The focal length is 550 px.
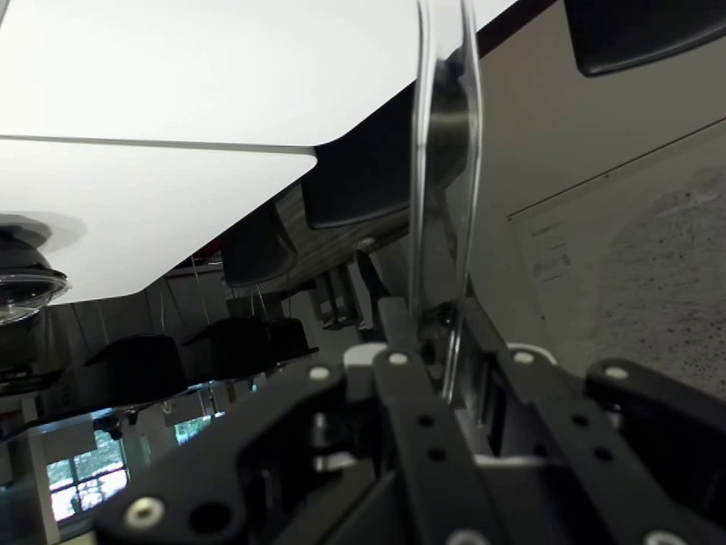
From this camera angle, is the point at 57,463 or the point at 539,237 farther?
the point at 57,463

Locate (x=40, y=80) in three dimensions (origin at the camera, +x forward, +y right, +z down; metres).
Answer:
(0.516, -0.311, -0.185)

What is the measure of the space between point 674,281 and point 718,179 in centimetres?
31.7

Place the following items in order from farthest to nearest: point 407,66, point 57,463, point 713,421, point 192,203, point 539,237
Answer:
point 57,463 > point 539,237 > point 192,203 > point 407,66 > point 713,421

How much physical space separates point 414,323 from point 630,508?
3.13 inches

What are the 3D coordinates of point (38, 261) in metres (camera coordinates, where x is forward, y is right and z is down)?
(0.860, -0.521, -0.018)

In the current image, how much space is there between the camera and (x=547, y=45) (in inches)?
77.02

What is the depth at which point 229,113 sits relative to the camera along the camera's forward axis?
2.301ft

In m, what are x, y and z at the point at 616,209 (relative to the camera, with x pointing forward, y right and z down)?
(1.853, 0.815, -0.204)

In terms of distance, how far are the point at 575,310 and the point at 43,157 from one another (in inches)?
69.93

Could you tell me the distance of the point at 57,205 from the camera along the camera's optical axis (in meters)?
0.819

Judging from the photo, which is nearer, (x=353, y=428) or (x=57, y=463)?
(x=353, y=428)

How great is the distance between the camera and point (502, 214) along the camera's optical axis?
218.4 cm

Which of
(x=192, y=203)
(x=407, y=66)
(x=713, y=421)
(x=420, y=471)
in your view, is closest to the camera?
(x=420, y=471)

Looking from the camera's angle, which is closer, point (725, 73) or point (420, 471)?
point (420, 471)

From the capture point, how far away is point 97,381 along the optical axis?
10.234 ft

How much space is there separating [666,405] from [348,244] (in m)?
4.920

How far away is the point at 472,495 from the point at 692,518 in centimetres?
3.0

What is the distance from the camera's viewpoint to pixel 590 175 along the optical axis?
74.87 inches

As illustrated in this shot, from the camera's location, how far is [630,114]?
5.844 feet

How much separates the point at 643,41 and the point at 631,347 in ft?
4.357

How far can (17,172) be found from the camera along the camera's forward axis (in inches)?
26.81

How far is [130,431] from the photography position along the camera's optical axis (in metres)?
4.701
